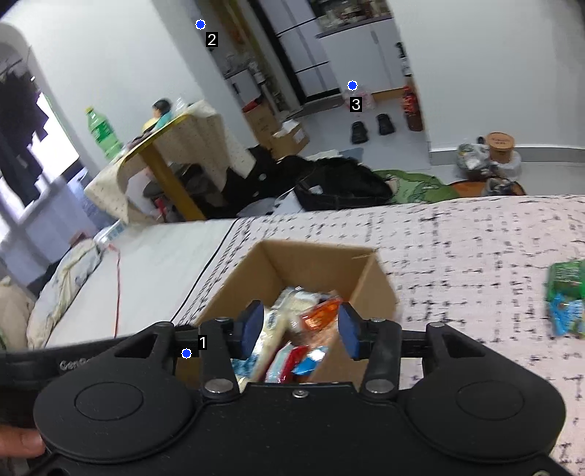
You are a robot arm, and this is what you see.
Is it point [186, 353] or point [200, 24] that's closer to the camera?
It looks like point [186, 353] is nearer.
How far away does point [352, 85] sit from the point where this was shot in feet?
It's about 7.0 ft away.
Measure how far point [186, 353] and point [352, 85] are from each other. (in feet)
That's roughly 8.4 ft.
